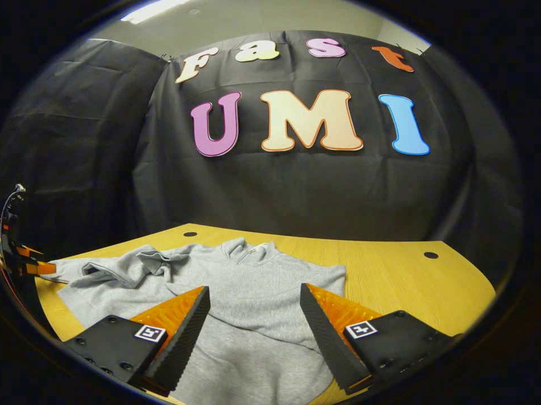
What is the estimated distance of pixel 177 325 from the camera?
68 millimetres

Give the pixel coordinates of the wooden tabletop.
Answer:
[401, 281]

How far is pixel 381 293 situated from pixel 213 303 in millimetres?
320

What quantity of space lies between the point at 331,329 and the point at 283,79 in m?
0.88

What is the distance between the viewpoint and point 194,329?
7.7cm

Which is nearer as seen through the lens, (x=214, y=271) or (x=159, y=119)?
(x=214, y=271)

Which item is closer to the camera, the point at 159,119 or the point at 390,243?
the point at 390,243

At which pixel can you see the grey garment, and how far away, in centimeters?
(255, 293), 29.4 centimeters

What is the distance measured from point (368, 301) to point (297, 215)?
457 millimetres

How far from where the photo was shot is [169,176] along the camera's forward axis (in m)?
0.85

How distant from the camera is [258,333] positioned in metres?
0.19

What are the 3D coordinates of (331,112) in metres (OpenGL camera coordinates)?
(0.237, 0.387, -0.581)

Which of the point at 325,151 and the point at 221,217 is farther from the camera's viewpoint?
the point at 221,217

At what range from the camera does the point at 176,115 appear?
773 millimetres

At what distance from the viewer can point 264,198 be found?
705 mm

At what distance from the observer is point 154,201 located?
0.90 m

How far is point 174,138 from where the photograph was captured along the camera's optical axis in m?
0.80

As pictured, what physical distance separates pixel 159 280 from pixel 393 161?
2.678 feet

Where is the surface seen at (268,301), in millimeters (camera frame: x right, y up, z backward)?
(0, -187, -259)
